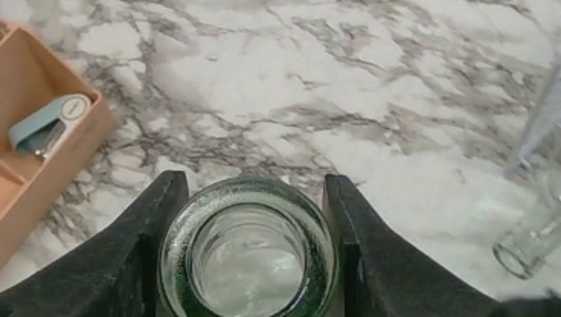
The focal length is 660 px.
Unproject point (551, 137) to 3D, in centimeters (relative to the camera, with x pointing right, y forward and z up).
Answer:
(20.4, 49.6, 1.6)

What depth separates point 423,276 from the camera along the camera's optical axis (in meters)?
0.089

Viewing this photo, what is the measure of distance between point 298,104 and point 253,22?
0.093m

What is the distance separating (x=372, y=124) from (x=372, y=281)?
43.1 cm

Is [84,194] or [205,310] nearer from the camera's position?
[205,310]

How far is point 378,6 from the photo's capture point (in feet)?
1.855

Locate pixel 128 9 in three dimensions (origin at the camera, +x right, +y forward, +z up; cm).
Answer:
(-13.5, 57.9, 13.2)

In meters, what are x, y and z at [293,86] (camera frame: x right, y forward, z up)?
(0.011, 0.532, 0.059)

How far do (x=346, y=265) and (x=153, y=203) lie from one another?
40mm

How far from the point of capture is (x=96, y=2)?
1.920ft

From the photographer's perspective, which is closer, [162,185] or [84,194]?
[162,185]

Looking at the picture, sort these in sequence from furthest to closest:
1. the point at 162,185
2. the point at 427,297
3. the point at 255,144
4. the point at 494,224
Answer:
the point at 255,144, the point at 494,224, the point at 162,185, the point at 427,297

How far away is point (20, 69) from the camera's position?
484mm

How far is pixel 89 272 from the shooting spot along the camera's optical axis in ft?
0.300

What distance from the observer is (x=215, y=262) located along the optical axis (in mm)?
117

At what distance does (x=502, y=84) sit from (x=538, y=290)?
0.165 meters

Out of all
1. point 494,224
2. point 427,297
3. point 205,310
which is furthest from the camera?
point 494,224

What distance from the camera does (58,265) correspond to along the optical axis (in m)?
0.096

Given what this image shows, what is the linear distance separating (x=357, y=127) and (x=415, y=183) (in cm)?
6.3

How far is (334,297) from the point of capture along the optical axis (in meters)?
0.115

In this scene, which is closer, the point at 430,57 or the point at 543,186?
the point at 543,186

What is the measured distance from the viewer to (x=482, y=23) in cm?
55.1

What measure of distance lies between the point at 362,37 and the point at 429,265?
0.474m
